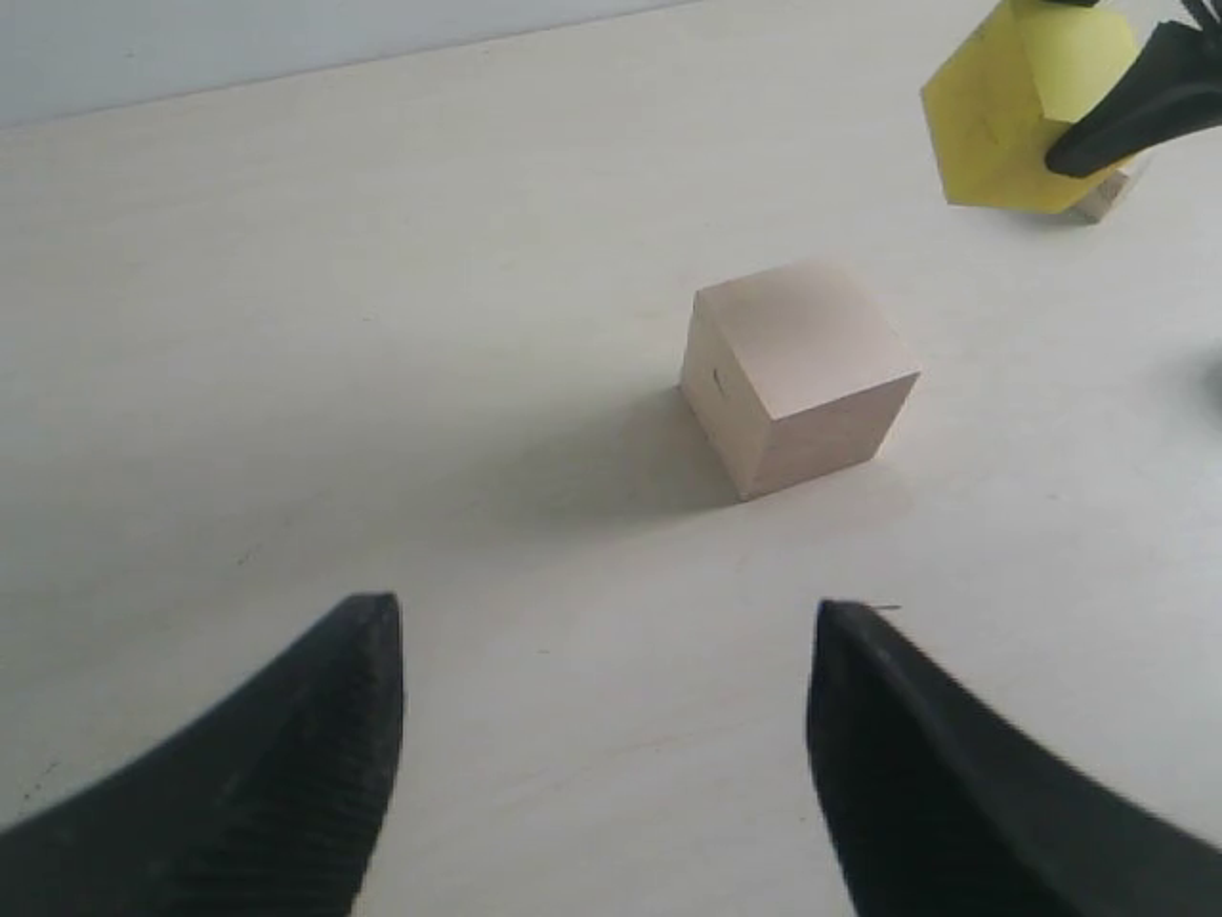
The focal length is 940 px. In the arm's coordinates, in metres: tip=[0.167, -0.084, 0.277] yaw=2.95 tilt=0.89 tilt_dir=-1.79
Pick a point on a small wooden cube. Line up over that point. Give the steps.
Small wooden cube: pixel (799, 377)
Where the gripper would land: (581, 876)
Offset right in the picture ≈ 0.094 m
Offset up in the picture ≈ 0.198 m
Picture right, in the arm's axes = (cos(yaw), sin(yaw)) = (cos(2.95), sin(2.95)) = (-0.982, 0.190)
Picture up, in the arm's axes = (-sin(yaw), cos(yaw)) = (-0.190, -0.982)
Move = offset right × picture right + offset up × picture up = 0.094 × (-0.982, 0.190) + 0.198 × (-0.190, -0.982) = (-0.130, -0.177) m
Goal = tip + move = (0.167, -0.084) + (-0.130, -0.177) = (0.037, -0.261) m
Length of the move = √((-0.130)² + (-0.177)²) = 0.220 m
Already lined up (within 0.02 m)? 0.220 ≥ 0.02, so no
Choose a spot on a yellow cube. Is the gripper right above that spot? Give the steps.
Yellow cube: pixel (1037, 65)
Where the gripper would land: (581, 876)
Offset right in the picture ≈ 0.146 m
Offset up in the picture ≈ 0.230 m
Picture right, in the arm's axes = (cos(yaw), sin(yaw)) = (cos(2.95), sin(2.95)) = (-0.982, 0.190)
Picture up, in the arm's axes = (-sin(yaw), cos(yaw)) = (-0.190, -0.982)
Move = offset right × picture right + offset up × picture up = 0.146 × (-0.982, 0.190) + 0.230 × (-0.190, -0.982) = (-0.187, -0.198) m
Goal = tip + move = (0.167, -0.084) + (-0.187, -0.198) = (-0.020, -0.282) m
Length of the move = √((-0.187)² + (-0.198)²) = 0.272 m
Lined up (within 0.02 m)? 0.272 ≥ 0.02, so no
